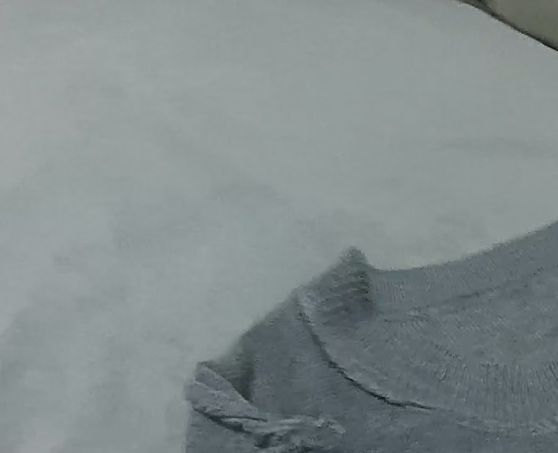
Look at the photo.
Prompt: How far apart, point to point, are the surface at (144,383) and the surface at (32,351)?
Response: Estimated: 50 mm.

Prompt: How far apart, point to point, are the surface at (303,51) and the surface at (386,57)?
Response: Estimated: 58 mm.

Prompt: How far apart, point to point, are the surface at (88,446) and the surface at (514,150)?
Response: Estimated: 247 mm.

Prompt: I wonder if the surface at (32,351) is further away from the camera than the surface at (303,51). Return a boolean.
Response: false

